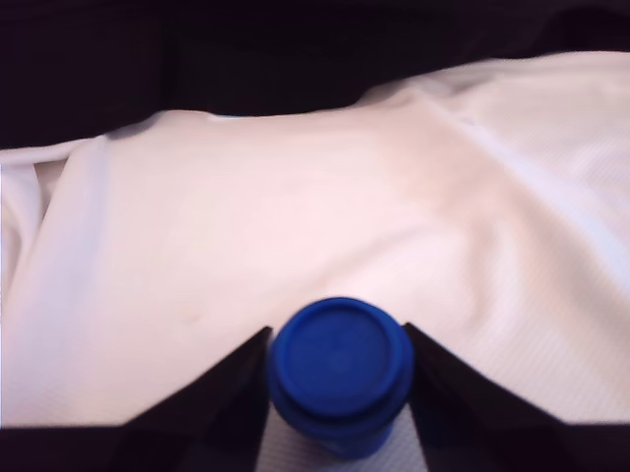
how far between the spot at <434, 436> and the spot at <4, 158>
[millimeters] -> 212 mm.
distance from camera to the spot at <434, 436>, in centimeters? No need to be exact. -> 10 cm.
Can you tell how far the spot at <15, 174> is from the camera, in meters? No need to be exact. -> 0.20 m.
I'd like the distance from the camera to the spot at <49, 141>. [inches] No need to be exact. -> 8 in.
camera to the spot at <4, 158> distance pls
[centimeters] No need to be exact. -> 20 cm.
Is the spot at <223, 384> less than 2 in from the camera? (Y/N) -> N.
